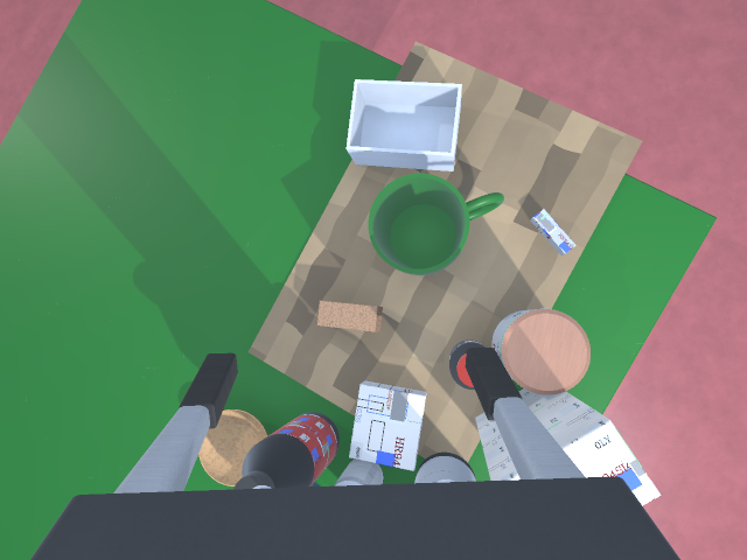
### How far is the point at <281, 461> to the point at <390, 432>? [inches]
5.3 inches

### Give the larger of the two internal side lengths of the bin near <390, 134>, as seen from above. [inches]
4.2 inches

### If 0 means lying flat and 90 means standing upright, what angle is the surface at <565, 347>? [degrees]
0 deg

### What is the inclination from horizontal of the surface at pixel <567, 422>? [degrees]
90 deg

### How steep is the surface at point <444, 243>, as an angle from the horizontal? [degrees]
0 deg

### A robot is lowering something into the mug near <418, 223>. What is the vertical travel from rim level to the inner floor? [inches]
3.2 inches

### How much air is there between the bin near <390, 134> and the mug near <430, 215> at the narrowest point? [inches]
1.2 inches

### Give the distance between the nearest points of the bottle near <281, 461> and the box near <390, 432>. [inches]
0.7 inches

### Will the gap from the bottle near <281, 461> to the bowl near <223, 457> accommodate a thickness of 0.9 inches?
no

